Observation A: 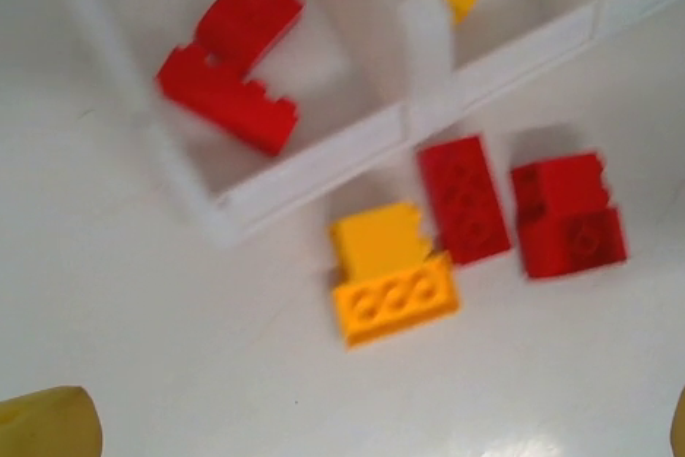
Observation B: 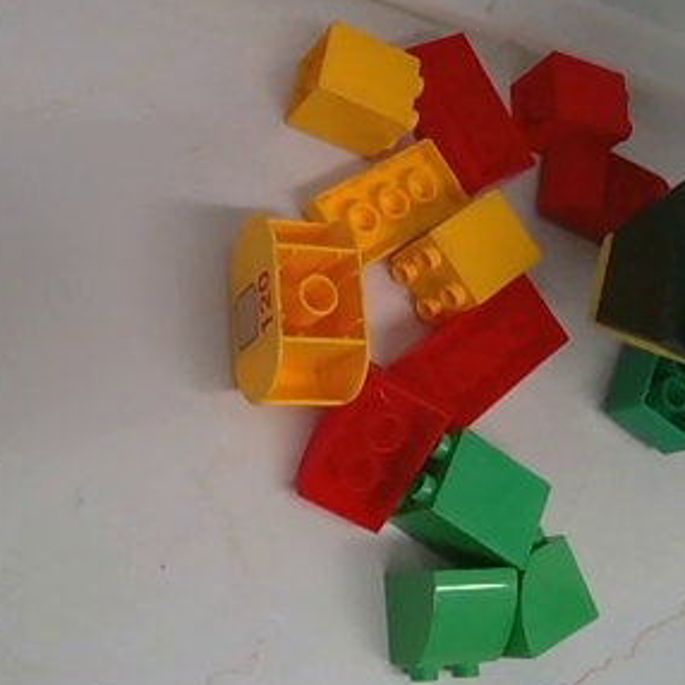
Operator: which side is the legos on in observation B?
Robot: right
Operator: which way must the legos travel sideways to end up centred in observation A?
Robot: left
